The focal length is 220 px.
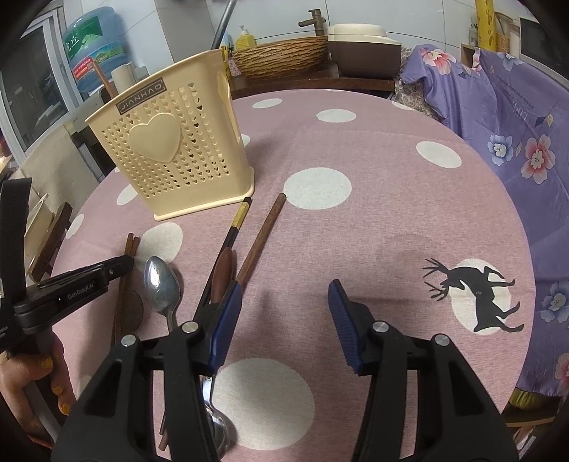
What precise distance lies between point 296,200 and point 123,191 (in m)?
0.334

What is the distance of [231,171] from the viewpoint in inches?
8.07

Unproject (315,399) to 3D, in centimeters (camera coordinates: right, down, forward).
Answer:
(1.9, 10.5, 10.5)

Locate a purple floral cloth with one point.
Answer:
(516, 117)

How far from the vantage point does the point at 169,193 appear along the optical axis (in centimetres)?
21.5

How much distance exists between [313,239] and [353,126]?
22.7cm

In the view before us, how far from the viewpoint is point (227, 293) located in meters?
0.102

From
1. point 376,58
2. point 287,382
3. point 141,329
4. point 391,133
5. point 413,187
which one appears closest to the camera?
point 287,382

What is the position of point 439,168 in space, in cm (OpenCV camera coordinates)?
(19.2, -7.6, 21.4)

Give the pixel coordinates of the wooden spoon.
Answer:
(222, 270)

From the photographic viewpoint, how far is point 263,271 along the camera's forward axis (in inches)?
6.78

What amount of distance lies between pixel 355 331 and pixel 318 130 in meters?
0.303

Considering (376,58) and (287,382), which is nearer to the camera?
(287,382)

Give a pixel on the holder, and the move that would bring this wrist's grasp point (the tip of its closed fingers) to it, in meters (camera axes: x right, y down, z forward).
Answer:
(178, 160), offset (-0.103, -0.103, 0.055)

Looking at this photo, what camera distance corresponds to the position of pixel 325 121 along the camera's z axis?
12.95 inches

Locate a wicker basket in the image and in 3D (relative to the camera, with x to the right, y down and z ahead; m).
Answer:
[281,60], at (-0.011, -0.560, 0.566)

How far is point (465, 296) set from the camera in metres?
0.121

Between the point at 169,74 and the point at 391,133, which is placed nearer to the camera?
the point at 169,74

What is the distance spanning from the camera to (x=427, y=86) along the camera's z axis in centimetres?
44.1

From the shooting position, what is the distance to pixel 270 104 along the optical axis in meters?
0.437

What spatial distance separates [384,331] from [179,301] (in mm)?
160
